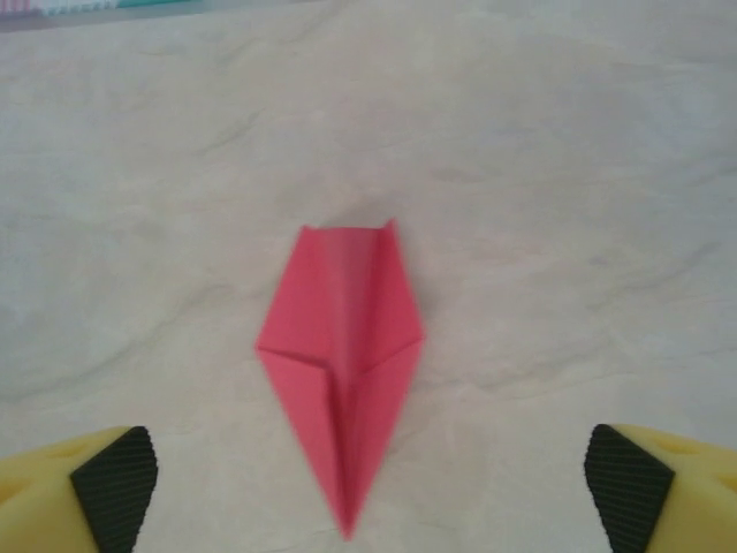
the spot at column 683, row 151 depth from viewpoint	320 mm
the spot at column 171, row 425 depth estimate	308 mm
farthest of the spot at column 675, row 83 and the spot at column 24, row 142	the spot at column 24, row 142
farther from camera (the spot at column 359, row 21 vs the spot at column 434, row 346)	the spot at column 359, row 21
